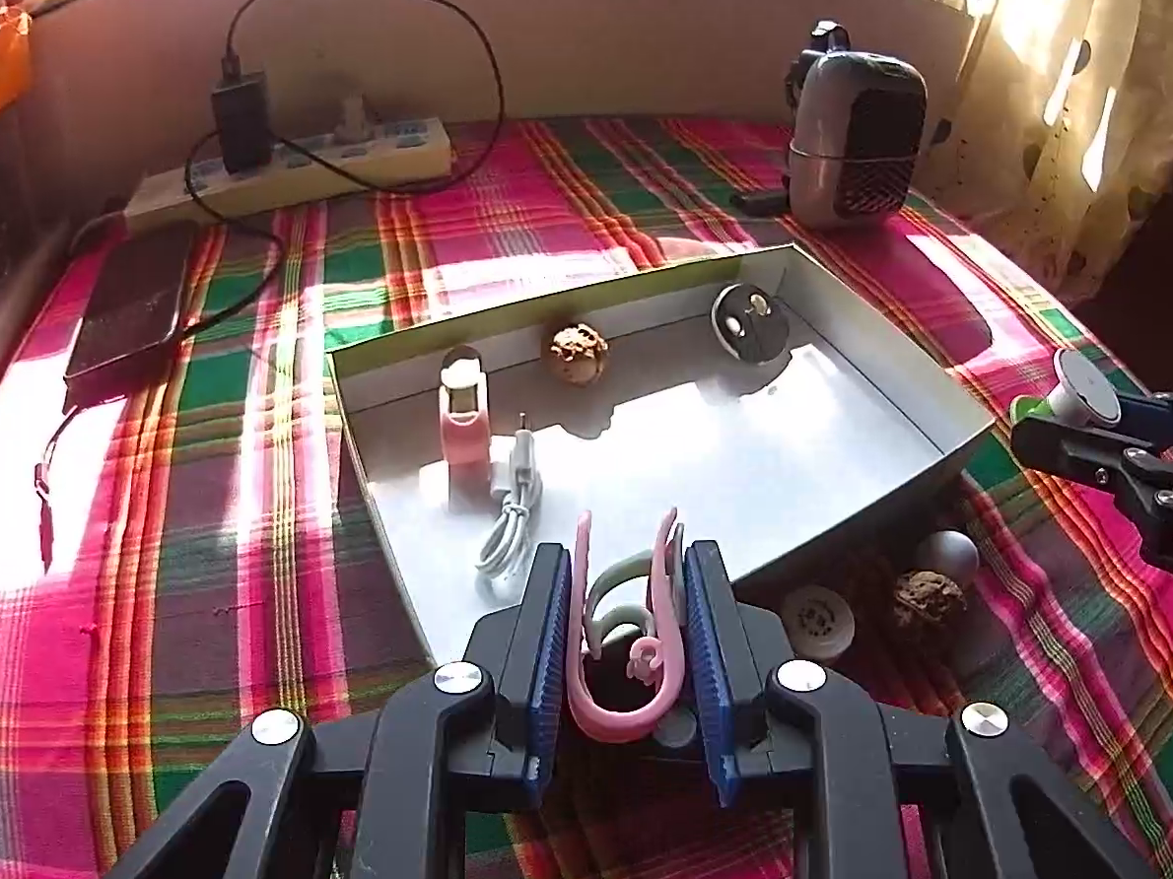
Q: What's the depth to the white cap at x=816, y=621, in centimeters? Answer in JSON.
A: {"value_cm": 17.9}
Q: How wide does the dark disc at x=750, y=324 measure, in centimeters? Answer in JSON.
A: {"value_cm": 4.4}
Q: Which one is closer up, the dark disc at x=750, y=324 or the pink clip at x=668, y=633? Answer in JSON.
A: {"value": "pink clip"}
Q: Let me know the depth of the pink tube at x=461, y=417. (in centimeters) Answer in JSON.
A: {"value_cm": 21.9}
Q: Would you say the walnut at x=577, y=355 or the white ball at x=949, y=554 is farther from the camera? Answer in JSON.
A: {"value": "walnut"}
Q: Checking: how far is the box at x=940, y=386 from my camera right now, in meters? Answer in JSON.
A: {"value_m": 0.256}
